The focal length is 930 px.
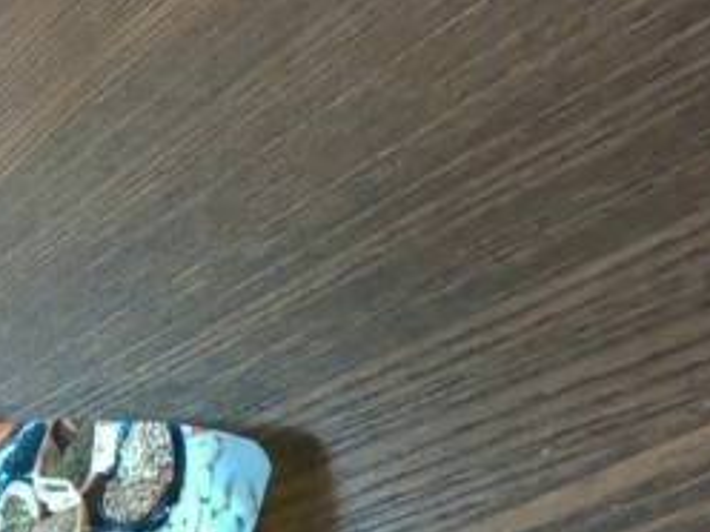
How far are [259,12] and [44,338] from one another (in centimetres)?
8.0

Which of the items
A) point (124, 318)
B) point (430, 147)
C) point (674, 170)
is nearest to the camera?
point (674, 170)

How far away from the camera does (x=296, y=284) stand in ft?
0.52

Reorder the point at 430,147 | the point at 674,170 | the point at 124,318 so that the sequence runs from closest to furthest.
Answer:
1. the point at 674,170
2. the point at 430,147
3. the point at 124,318

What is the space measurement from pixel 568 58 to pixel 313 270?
0.05m

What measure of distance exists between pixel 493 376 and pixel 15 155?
13.2 cm

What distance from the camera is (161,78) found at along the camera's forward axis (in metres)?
0.19

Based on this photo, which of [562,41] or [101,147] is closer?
[562,41]

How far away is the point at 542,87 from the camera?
0.487 feet

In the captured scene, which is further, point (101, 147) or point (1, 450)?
point (101, 147)

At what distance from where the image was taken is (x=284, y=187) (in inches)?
6.60

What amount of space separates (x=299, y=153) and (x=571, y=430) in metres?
0.07

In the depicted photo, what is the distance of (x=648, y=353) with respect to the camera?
12.8 cm

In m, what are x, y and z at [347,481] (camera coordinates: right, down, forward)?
(-0.002, 0.033, 0.143)

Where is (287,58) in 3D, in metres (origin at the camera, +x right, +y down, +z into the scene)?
(-0.013, -0.039, 0.177)

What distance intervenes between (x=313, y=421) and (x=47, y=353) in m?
0.07

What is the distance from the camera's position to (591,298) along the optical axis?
134mm

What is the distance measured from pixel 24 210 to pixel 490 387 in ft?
0.39

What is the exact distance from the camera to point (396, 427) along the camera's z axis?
14.2 centimetres

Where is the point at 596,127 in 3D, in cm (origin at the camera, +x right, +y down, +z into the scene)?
(3.3, -2.0, 14.2)

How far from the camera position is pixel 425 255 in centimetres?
14.9

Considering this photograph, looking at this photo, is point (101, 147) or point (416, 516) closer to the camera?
point (416, 516)

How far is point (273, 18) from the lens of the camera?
182mm
